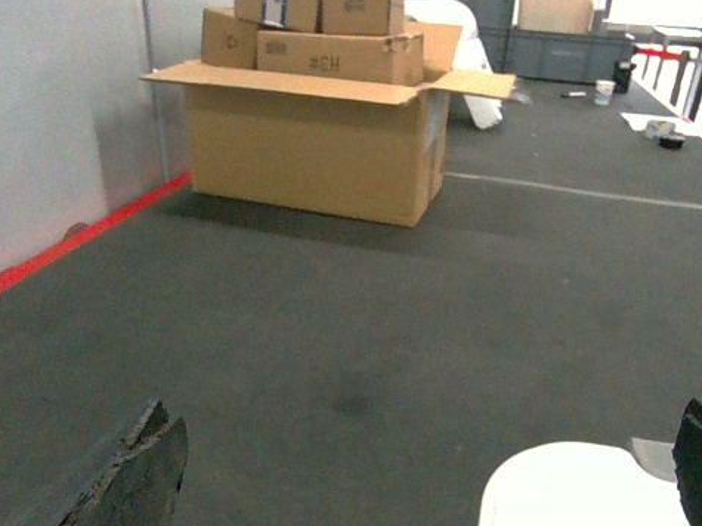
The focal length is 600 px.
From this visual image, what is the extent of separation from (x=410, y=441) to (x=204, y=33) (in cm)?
88.0

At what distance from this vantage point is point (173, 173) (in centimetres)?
132.6

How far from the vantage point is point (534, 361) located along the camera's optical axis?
2.377ft

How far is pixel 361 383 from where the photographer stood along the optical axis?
67.2cm

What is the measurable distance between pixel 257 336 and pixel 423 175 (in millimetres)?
487

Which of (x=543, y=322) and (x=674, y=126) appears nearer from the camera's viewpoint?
(x=543, y=322)

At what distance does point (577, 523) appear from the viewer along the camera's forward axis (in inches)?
12.01

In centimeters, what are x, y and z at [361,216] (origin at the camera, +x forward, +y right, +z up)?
(111.8, 1.9, 8.7)

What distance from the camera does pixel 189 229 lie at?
106.3 centimetres

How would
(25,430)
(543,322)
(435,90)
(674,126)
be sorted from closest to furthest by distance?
1. (25,430)
2. (543,322)
3. (435,90)
4. (674,126)

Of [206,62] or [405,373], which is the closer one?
[405,373]

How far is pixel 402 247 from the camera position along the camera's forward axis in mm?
1021

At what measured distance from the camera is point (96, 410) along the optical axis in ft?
2.05

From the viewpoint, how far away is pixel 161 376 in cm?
67.9

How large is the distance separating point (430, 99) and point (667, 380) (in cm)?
59.3

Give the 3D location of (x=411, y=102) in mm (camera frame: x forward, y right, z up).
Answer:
(1000, 101, 267)

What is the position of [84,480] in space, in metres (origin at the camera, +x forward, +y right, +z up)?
(0.077, -0.035, -0.028)

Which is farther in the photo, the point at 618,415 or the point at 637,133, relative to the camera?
the point at 637,133

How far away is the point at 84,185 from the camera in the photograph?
106.2 cm

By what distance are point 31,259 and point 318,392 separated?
57.1cm

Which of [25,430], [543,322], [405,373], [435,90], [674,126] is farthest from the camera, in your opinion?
[674,126]

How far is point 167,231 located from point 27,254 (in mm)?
218

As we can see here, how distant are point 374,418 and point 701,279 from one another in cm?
65.4
